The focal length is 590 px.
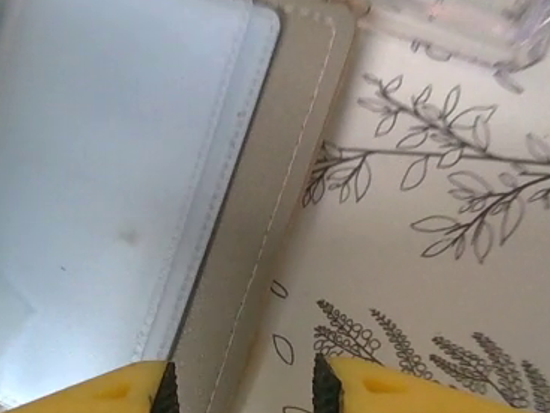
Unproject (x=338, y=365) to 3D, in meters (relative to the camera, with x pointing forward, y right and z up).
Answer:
(0.089, 0.009, -0.023)

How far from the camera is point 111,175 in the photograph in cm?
11.5

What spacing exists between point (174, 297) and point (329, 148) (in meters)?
0.042

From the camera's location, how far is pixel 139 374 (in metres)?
0.086

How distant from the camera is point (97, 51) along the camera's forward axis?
115mm

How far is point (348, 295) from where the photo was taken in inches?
4.54

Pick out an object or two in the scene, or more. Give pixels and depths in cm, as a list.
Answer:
- card holder (280,193): 11.7 cm

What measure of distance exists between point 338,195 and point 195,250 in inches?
1.18

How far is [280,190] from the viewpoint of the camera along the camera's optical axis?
0.382ft

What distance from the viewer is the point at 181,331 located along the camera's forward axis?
0.119 m

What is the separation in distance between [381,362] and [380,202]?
30 mm

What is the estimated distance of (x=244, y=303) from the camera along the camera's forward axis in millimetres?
119

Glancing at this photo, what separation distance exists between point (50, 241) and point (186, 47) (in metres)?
0.049

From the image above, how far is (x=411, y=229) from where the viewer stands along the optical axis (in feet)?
0.370

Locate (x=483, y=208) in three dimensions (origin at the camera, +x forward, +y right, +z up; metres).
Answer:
(0.110, 0.038, 0.000)
